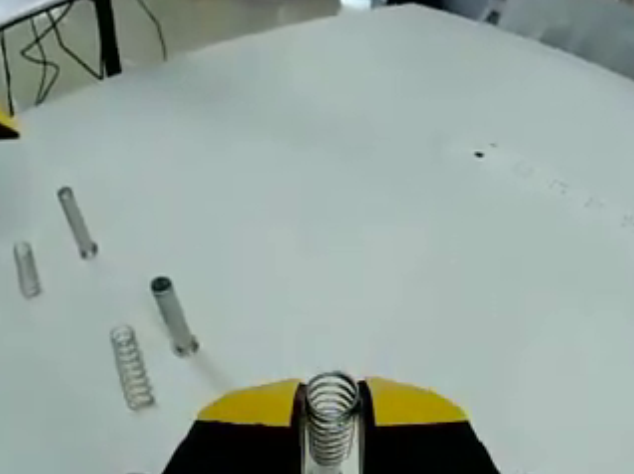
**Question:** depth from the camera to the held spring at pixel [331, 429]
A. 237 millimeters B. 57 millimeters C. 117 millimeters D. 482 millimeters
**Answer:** C. 117 millimeters

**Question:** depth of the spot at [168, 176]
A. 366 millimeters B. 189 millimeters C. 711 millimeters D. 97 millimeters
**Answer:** A. 366 millimeters

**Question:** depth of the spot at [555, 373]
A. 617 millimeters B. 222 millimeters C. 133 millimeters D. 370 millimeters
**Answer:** B. 222 millimeters

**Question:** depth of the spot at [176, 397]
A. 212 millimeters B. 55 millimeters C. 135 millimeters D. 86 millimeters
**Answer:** A. 212 millimeters

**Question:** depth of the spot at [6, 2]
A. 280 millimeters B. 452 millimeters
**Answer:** B. 452 millimeters

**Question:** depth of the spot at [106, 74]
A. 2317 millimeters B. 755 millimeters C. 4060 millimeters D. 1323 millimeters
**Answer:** B. 755 millimeters

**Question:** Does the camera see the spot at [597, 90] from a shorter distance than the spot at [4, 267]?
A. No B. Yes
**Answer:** A. No

